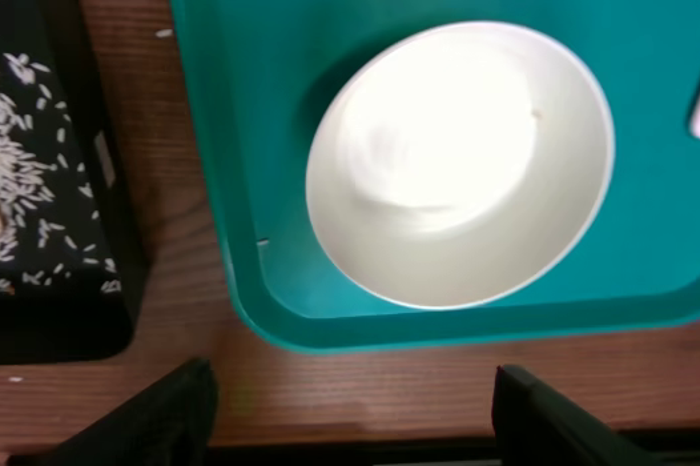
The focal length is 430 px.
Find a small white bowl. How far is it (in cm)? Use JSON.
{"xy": [463, 147], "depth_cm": 20.7}
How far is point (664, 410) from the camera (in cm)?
33.3
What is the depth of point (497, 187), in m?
0.216
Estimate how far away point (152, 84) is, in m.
0.189
